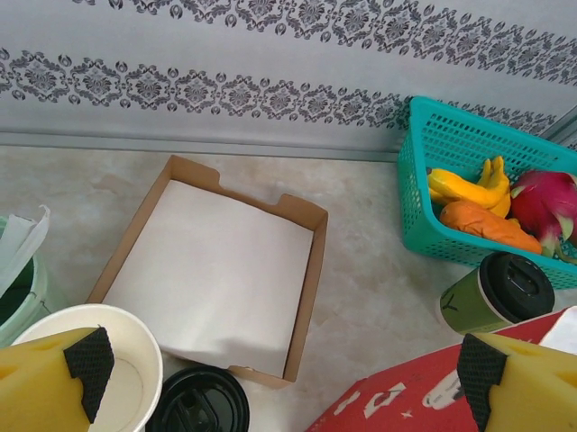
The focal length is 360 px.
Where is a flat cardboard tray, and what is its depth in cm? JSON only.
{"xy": [216, 269], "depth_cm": 41.3}
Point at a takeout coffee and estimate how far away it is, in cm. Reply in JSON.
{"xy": [497, 293], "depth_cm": 38.2}
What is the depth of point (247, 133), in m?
0.554
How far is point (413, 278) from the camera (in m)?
0.502
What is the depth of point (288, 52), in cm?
44.9
